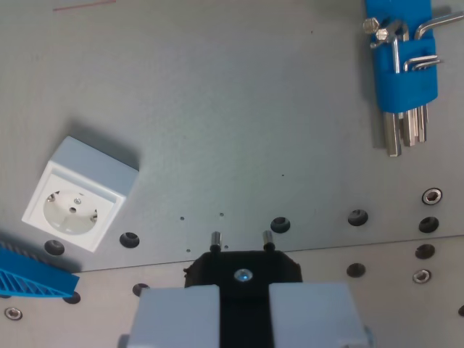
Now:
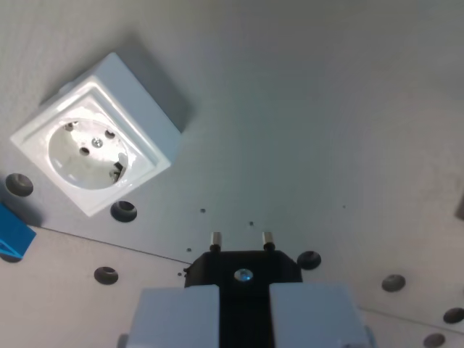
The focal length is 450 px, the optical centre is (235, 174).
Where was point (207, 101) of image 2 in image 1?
[144, 142]
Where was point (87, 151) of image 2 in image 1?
[74, 209]
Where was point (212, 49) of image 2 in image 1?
[128, 107]
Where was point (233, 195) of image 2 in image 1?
[197, 199]
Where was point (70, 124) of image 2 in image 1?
[53, 196]
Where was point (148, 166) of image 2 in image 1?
[111, 204]
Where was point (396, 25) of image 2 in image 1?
[244, 35]
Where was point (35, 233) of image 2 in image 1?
[78, 277]
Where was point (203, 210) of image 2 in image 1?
[182, 218]
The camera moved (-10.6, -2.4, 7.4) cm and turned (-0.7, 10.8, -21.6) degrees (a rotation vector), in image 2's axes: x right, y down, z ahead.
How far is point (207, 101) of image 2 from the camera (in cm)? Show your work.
In image 1: (144, 142)
Lens distortion: small
Without the rotation = (144, 142) rotated by (0.7, -10.8, 21.6) degrees = (74, 85)
Shift in x = 74 - 207 = -133 px
Pixels from centre = 74 - 235 = -161 px
Depth = (focal length · move right - pixels from centre · move ahead) / shift = (450 · (-10.6) - (-161) · 7.4) / (-133) = (-4770 - (-1191.4)) / (-133) = -3578.6 / (-133) = 26.9 cm
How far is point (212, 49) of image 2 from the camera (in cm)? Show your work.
In image 1: (128, 107)
Lens distortion: small
Without the rotation = (128, 107) rotated by (0.7, -10.8, 21.6) degrees = (71, 44)
Shift in x = 71 - 212 = -141 px
Pixels from centre = 71 - 235 = -164 px
Depth = (focal length · move right - pixels from centre · move ahead) / shift = (450 · (-10.6) - (-164) · 7.4) / (-141) = (-4770 - (-1213.6)) / (-141) = -3556.4 / (-141) = 25.2 cm
